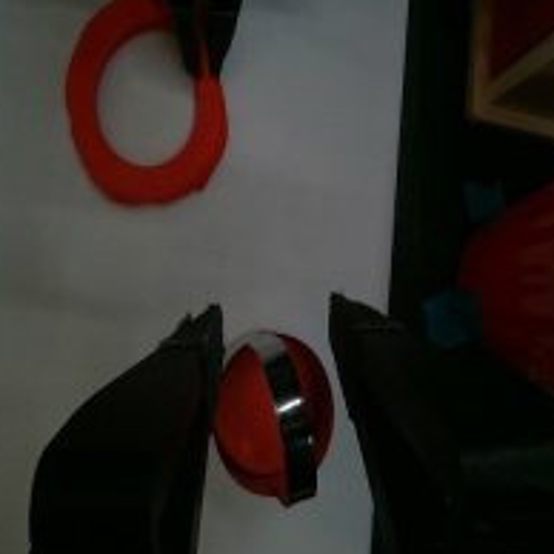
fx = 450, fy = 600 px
> From the camera's point of view, which is nearer: pixel (361, 264) or pixel (167, 418)?
pixel (167, 418)
> From the camera's point of view, which is nearer: pixel (47, 358) or pixel (369, 515)?
pixel (47, 358)
> Could you estimate how far pixel (292, 32) is from the camera?
9.0 inches
> I'd like the distance from the camera to pixel (335, 15).
9.2 inches
> From the camera, how far is pixel (104, 12)?
8.2 inches
> Estimate the true distance between pixel (292, 32) and pixel (369, 515).
7.4 inches
